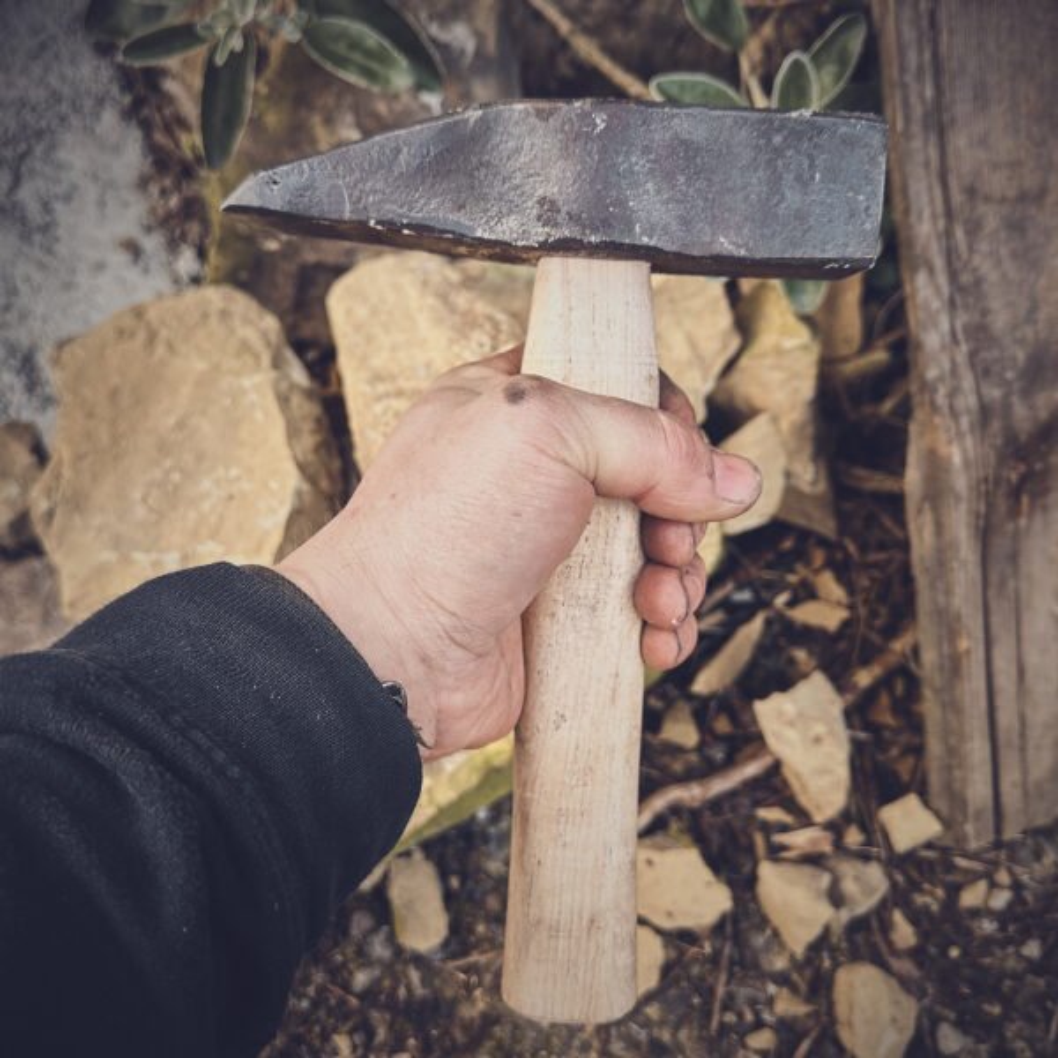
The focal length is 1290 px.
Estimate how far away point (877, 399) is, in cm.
55.6
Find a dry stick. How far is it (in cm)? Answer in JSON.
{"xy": [762, 753], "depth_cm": 52.6}
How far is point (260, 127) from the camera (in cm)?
55.1
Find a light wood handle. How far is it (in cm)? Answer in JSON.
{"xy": [582, 686], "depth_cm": 40.8}
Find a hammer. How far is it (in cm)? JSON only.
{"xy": [591, 341], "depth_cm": 40.1}
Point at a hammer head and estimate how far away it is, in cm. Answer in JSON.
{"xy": [600, 189], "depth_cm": 38.0}
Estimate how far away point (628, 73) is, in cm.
55.7
